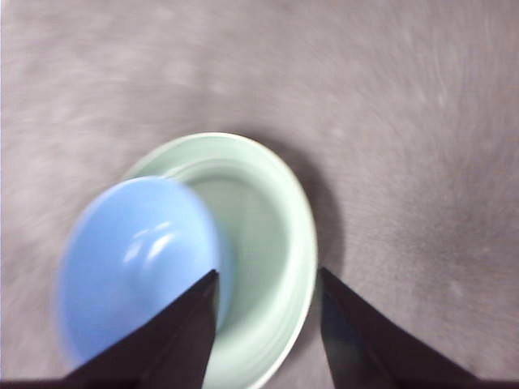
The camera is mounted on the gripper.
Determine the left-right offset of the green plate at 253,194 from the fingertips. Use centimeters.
left by 1.0 centimeters
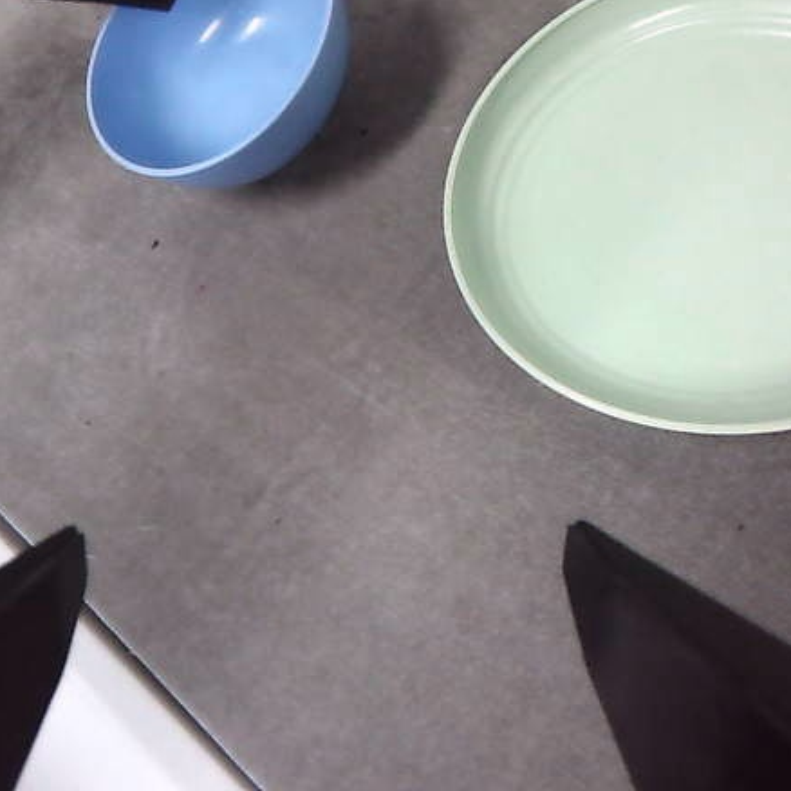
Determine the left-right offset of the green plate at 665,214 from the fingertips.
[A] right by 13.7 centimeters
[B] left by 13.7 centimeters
[A]
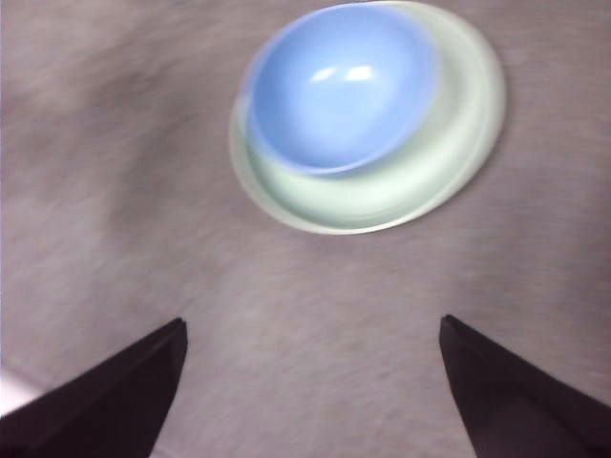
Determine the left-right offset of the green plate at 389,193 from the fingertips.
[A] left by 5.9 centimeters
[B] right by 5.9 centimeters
[B]
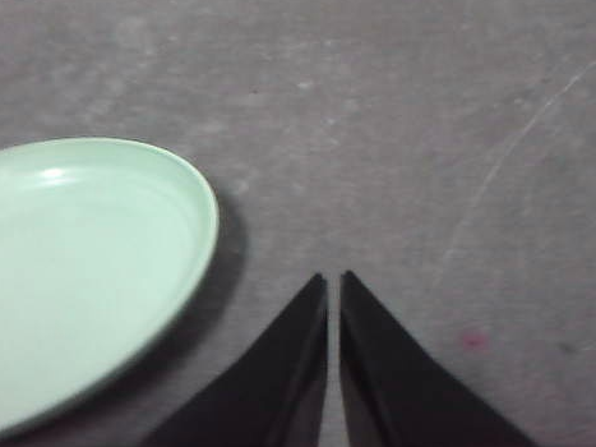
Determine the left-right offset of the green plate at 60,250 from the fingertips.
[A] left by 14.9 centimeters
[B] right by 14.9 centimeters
[A]
